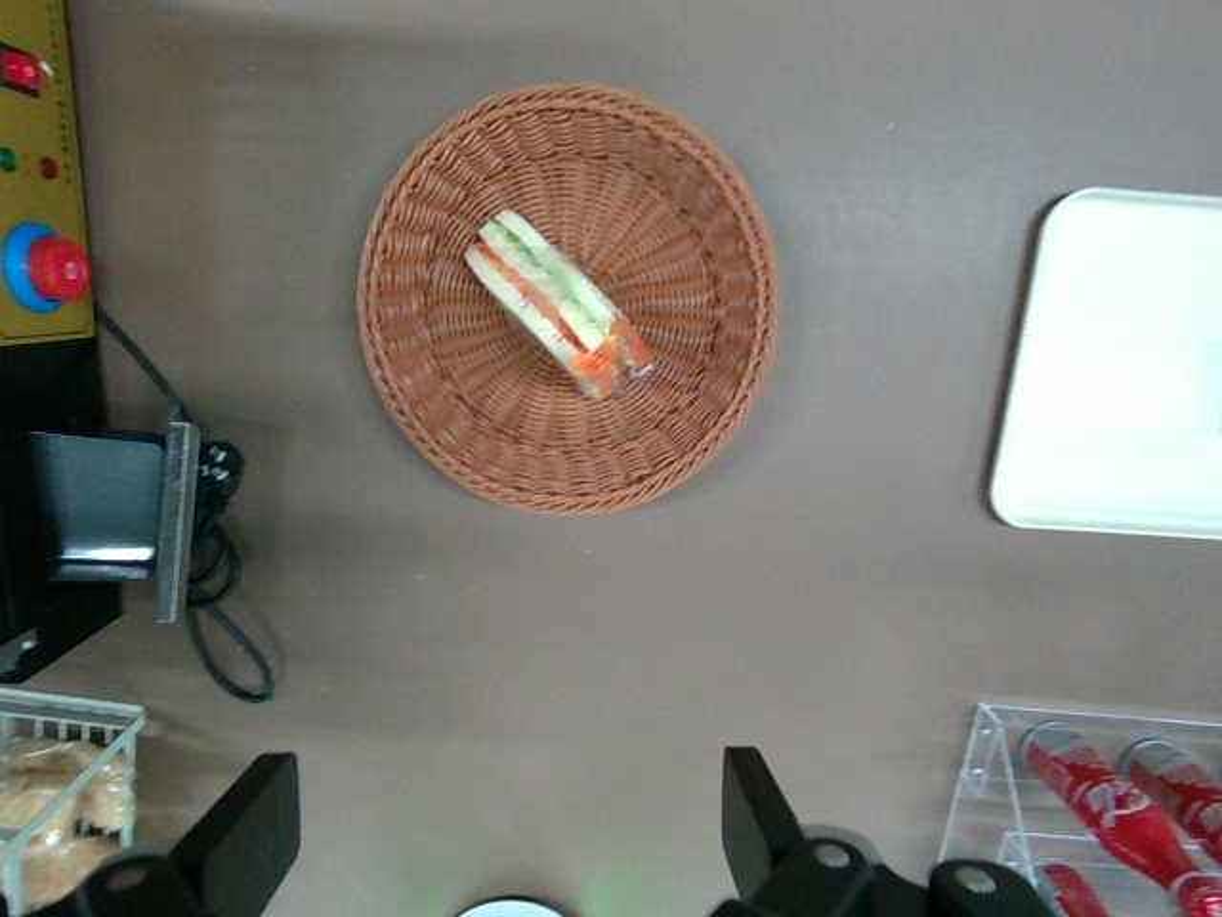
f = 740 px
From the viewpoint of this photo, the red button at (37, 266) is 47 centimetres away.
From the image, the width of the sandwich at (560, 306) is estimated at 5 centimetres.
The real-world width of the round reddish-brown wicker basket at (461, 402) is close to 29 centimetres.
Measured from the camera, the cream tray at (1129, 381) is 59 centimetres away.
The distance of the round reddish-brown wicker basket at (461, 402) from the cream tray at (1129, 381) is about 53 centimetres.
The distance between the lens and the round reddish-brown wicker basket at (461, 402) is 57 centimetres.
